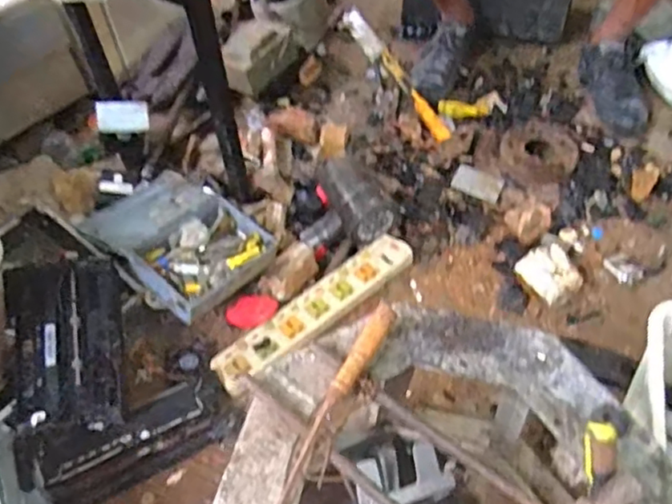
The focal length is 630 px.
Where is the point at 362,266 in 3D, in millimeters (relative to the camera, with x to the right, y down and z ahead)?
(48, 25, 1122)

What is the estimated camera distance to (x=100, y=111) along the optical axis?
1272mm

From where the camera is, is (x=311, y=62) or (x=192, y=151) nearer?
(x=192, y=151)

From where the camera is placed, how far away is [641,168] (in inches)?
49.06

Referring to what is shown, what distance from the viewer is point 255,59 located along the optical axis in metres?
1.37

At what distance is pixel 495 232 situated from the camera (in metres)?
1.19

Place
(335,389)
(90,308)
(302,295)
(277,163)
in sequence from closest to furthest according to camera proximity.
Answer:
(335,389) → (90,308) → (302,295) → (277,163)

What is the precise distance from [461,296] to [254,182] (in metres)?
0.48

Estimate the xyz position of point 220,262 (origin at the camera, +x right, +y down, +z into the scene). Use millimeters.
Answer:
(-195, 18, 1064)

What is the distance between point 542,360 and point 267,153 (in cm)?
84.0

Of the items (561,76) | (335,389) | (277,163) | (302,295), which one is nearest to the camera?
(335,389)

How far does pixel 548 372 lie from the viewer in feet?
2.08

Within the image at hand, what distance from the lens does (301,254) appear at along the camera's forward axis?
1124 millimetres

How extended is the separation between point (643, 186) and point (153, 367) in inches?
38.24

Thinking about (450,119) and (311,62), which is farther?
(311,62)

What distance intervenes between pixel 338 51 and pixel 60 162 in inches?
28.22

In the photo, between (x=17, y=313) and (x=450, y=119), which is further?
(x=450, y=119)

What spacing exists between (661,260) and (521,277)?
26.5cm

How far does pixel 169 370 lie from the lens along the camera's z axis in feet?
3.42

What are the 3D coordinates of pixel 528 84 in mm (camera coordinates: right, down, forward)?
(444, -385, 1446)

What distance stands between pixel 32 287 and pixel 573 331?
0.88m

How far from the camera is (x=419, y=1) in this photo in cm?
152.0

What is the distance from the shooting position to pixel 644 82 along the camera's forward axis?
1.39m
